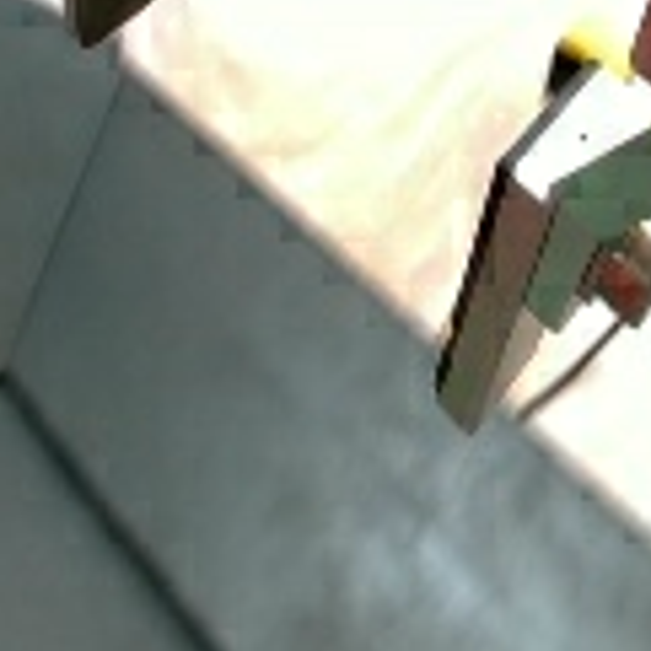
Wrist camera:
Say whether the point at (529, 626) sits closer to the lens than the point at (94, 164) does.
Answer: Yes.
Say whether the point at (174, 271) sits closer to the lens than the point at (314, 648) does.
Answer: No.
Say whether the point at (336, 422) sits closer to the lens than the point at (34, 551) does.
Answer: No.
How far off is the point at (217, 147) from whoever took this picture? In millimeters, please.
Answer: It's about 600 millimetres away.
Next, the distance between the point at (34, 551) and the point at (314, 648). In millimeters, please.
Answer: Close to 154 millimetres.
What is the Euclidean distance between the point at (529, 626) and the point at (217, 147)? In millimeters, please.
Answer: Looks like 316 millimetres.
